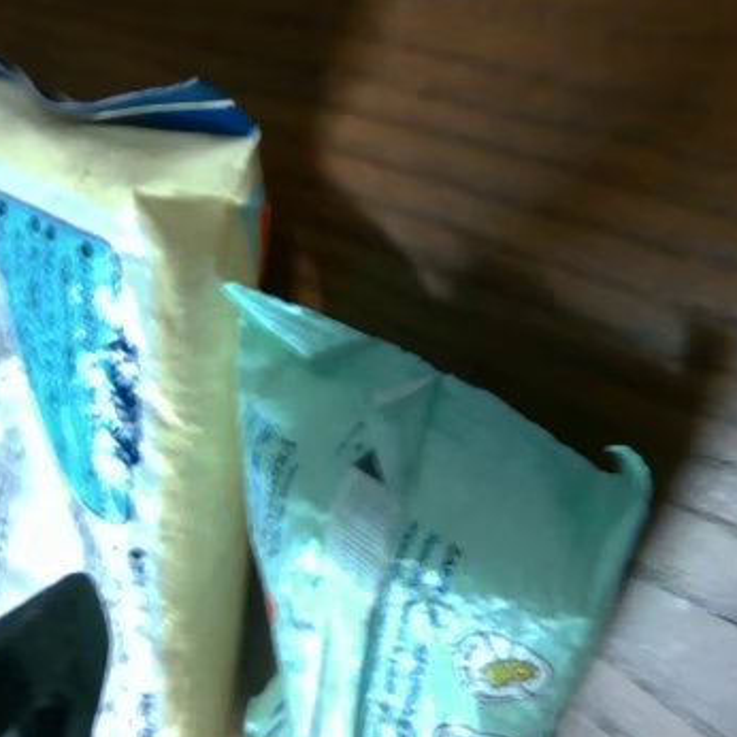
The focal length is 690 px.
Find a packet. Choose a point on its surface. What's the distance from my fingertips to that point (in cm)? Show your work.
Where the fingertips would meet: pixel (409, 612), depth ≈ 9.5 cm
Packet: pixel (444, 531), depth ≈ 9.4 cm
Forward = object depth − fingertip depth = 9.4 − 9.5 = -0.1 cm
Right of the fingertips ≈ 0.5 cm
Down from the fingertips ≈ -1.1 cm
Straight-line distance = √(forward² + right² + down²) = √((-0.1)² + 0.5² + (-1.1)²) = 1.2 cm
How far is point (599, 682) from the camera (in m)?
0.121
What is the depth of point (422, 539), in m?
0.094
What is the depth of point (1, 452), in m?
0.179
